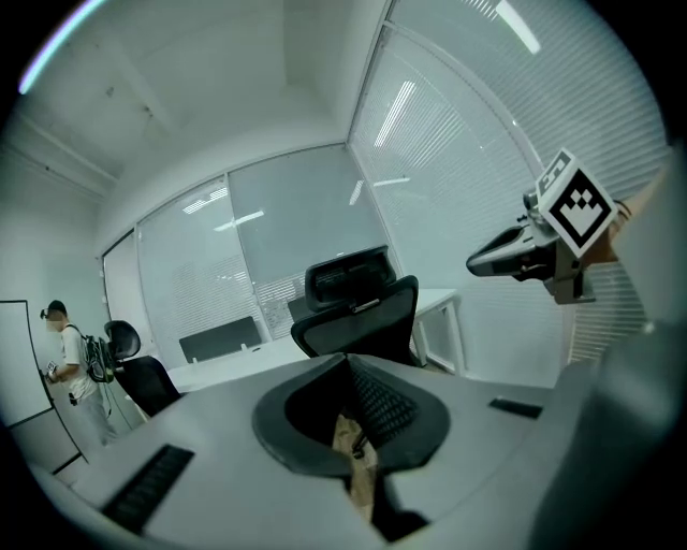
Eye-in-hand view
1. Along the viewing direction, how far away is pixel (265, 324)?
about 1.25 m
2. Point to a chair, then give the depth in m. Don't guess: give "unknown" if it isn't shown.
(360, 313), 0.55 m
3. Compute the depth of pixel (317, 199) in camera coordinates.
about 1.39 m
